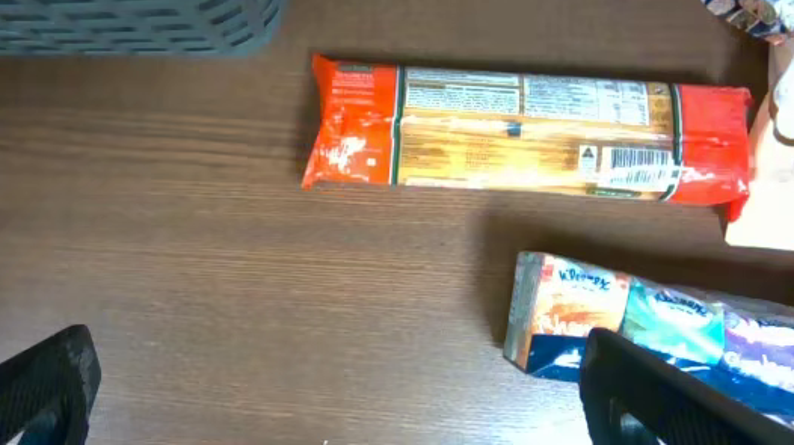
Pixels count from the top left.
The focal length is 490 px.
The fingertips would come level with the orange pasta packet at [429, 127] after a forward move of 0.24 meters.
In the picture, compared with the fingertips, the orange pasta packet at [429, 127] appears higher.
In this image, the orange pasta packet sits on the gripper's right.
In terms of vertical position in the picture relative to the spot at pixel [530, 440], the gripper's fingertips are further up.
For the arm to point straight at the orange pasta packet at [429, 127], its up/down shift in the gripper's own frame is 0.04 meters down.
